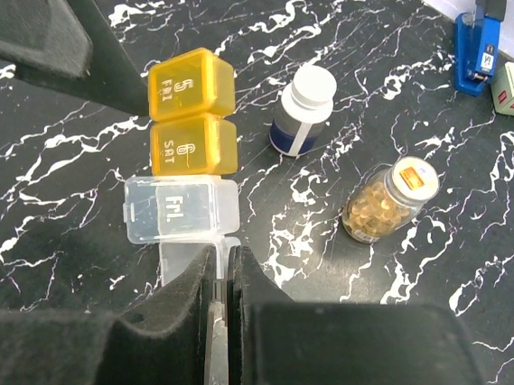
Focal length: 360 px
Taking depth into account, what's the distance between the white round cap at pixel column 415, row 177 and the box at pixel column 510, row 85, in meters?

0.270 m

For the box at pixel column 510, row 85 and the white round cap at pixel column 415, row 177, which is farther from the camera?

the box

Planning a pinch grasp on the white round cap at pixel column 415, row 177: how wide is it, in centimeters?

3.8 cm

